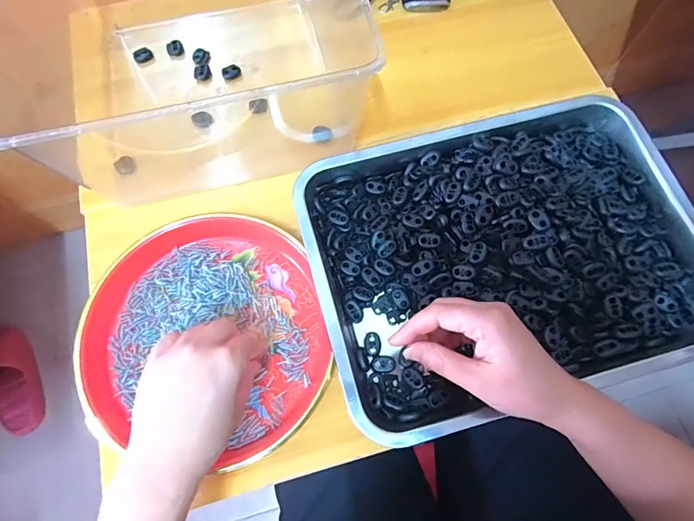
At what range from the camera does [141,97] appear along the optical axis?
49.8 centimetres

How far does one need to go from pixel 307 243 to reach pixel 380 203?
3.64 inches

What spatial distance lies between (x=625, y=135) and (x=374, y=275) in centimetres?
31.2

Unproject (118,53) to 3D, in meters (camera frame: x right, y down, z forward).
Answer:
(-0.299, -0.270, 0.539)

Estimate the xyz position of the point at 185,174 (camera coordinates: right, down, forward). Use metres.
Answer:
(-0.182, -0.097, 0.464)

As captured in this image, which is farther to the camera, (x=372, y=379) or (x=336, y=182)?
(x=336, y=182)

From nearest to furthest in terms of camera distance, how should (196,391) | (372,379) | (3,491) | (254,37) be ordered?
(196,391)
(372,379)
(254,37)
(3,491)

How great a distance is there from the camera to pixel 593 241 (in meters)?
0.372

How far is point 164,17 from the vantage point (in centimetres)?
56.6

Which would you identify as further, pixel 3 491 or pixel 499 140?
pixel 3 491

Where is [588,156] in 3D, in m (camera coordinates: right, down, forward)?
(0.251, -0.109, 0.430)

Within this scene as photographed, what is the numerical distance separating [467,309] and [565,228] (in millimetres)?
151

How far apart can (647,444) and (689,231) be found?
0.738 ft

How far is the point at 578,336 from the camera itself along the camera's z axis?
0.364 meters

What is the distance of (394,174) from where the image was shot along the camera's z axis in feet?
1.402

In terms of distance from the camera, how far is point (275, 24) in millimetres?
575

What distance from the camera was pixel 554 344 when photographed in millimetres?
352

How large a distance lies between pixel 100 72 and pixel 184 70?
0.109 meters

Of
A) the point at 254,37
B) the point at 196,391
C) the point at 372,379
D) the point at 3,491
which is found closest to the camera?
the point at 196,391

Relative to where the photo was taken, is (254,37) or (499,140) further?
(254,37)

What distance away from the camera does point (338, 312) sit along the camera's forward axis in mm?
365

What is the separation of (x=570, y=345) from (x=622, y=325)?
5.2 centimetres

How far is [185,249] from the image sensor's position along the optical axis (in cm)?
41.1
